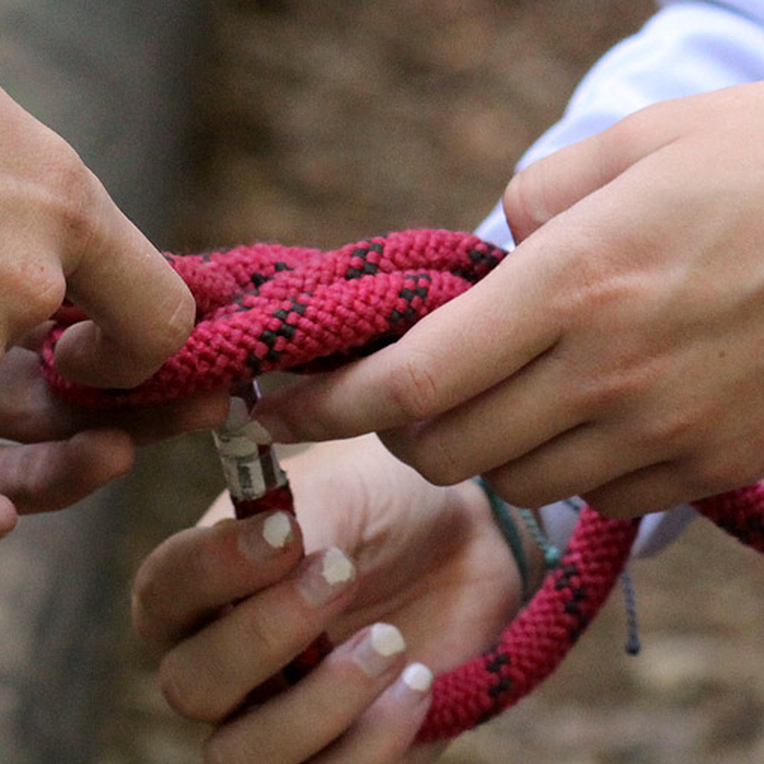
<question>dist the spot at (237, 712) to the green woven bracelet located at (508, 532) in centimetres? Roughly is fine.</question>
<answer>Approximately 10 cm.</answer>
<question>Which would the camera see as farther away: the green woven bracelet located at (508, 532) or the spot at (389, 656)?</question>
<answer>The green woven bracelet located at (508, 532).</answer>
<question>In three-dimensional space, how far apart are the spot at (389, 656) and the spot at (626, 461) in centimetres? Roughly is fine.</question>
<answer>Approximately 8 cm.</answer>
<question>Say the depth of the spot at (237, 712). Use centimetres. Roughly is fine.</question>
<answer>Approximately 40 cm.</answer>
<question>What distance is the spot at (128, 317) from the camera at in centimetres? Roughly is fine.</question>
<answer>Approximately 30 cm.</answer>
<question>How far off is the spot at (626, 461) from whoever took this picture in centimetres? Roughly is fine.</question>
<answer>Approximately 34 cm.</answer>
